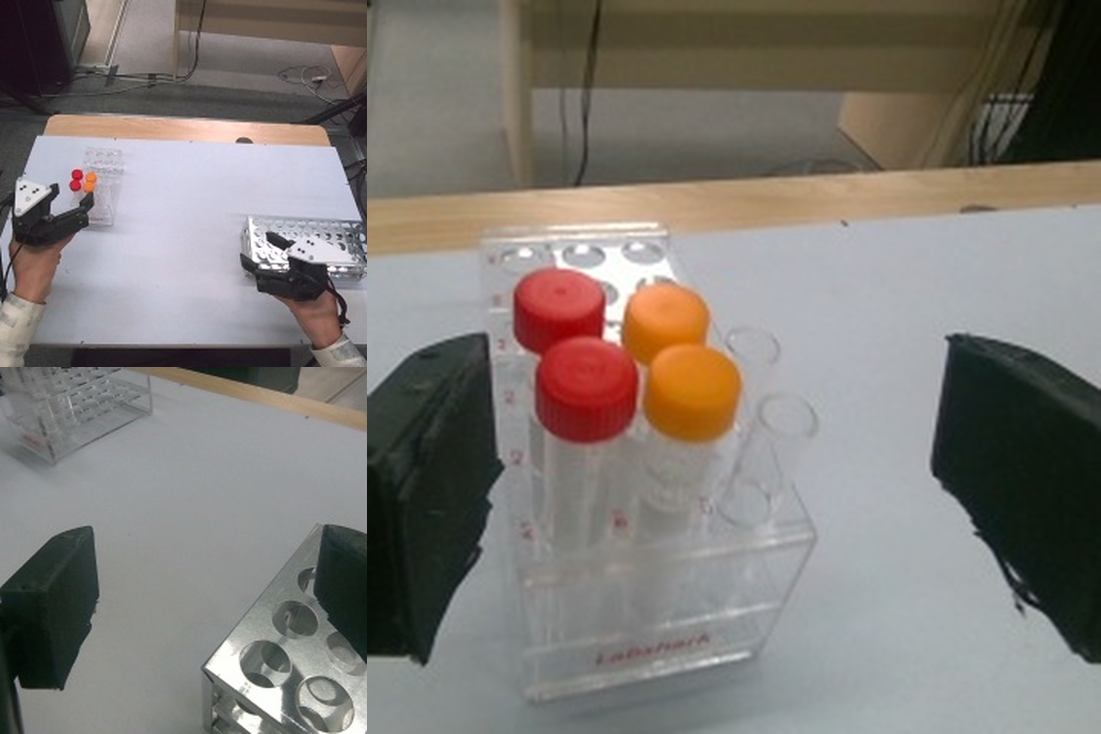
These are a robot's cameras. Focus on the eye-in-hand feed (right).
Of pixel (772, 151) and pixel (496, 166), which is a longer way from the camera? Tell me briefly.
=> My answer is pixel (772, 151).
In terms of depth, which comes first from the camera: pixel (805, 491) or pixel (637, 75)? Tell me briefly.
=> Pixel (805, 491), it seems.
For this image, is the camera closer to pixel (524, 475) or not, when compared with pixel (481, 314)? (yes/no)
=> yes
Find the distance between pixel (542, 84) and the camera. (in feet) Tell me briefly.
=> 4.7 feet from the camera.
